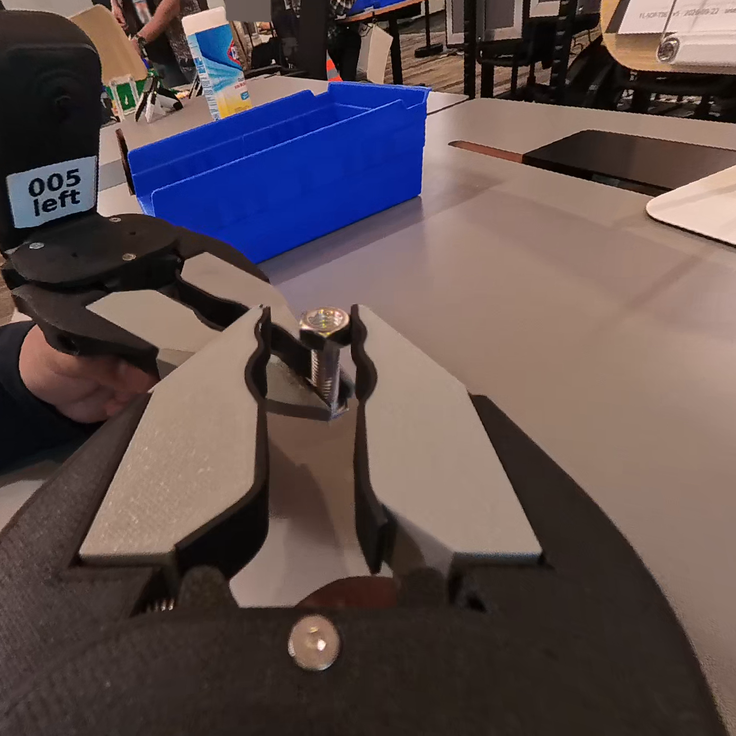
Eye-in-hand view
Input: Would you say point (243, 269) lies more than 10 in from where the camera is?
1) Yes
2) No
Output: 2)
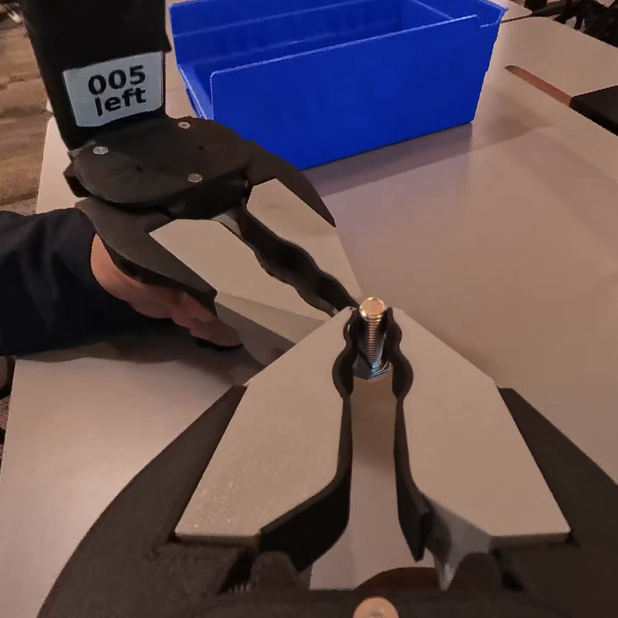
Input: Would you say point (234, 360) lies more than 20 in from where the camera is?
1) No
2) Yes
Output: 1)
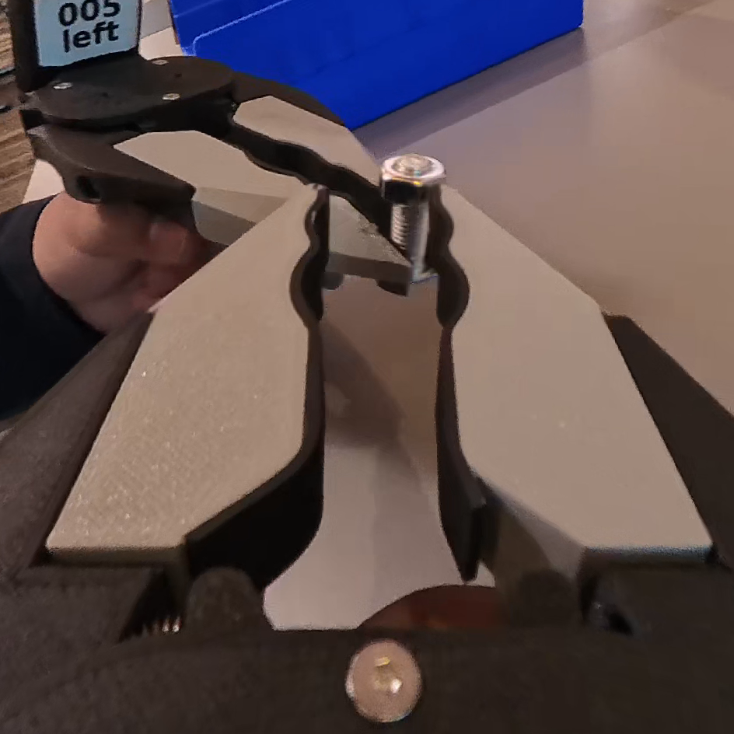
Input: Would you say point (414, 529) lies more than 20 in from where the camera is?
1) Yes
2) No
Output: 2)
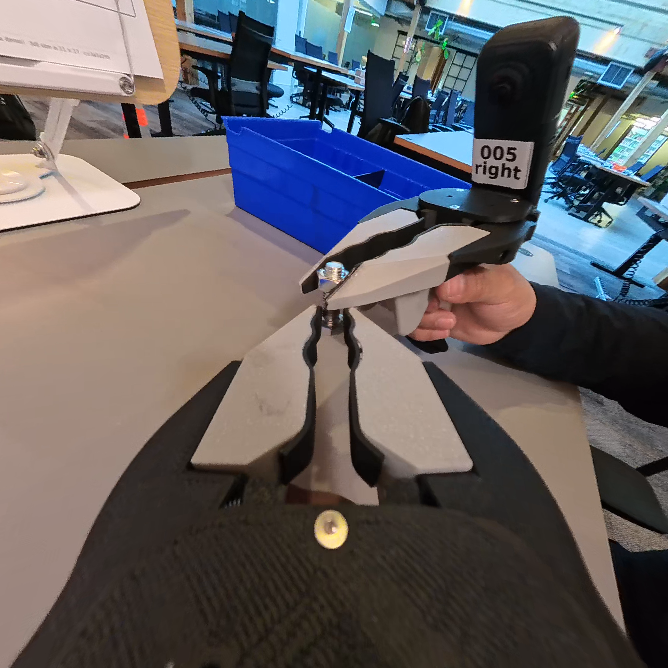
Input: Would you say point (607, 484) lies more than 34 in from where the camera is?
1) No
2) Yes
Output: 1)
